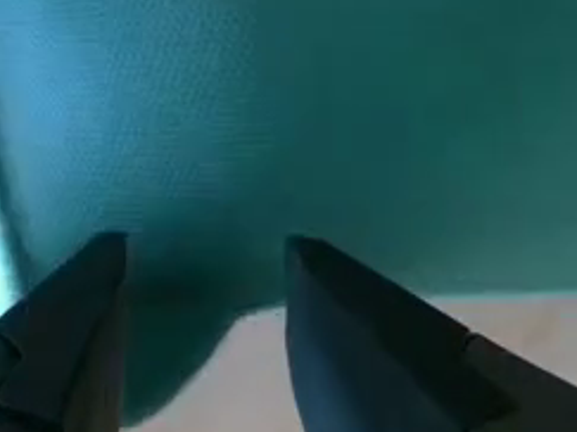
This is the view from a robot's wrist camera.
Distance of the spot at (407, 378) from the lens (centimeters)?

I'd say 7.2 cm.

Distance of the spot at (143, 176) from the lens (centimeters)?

I'd say 11.5 cm.

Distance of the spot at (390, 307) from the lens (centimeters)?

I'd say 8.6 cm.

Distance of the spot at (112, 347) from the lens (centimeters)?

I'd say 8.4 cm.

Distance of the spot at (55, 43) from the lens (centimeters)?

I'd say 10.7 cm.

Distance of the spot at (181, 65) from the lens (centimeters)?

I'd say 11.1 cm.

